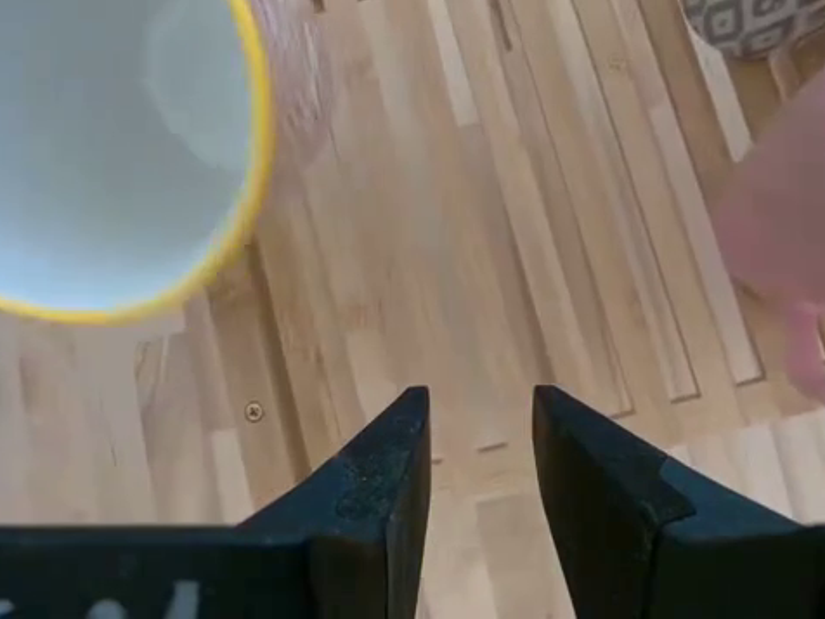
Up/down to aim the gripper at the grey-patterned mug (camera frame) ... Up.
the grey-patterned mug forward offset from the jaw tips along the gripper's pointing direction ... 5.5 in.
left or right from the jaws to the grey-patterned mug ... Right.
